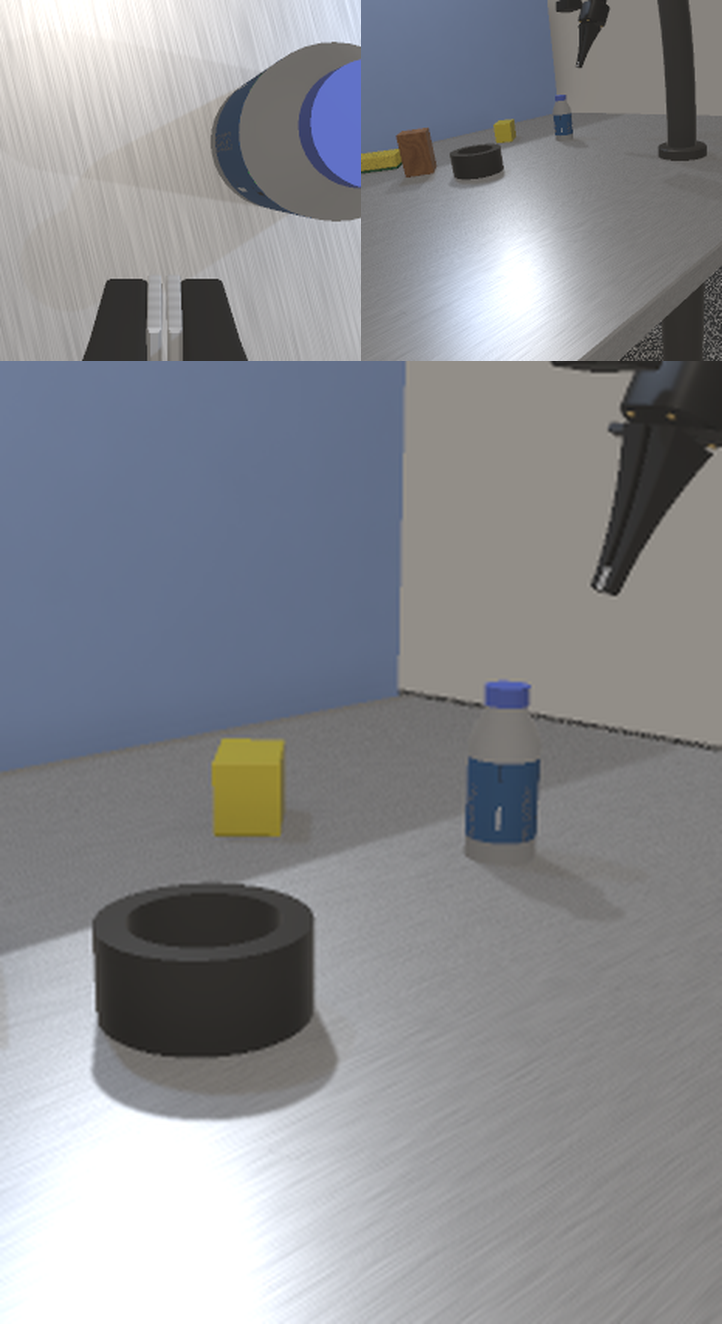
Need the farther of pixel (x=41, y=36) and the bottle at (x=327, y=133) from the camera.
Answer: pixel (x=41, y=36)
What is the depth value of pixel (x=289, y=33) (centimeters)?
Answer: 31.5 cm
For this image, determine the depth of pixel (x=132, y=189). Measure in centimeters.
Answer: 31.1 cm
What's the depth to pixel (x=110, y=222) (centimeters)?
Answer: 31.1 cm
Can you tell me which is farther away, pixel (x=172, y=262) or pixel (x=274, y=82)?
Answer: pixel (x=172, y=262)
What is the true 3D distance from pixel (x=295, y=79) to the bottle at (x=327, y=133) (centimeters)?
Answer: 2.8 cm
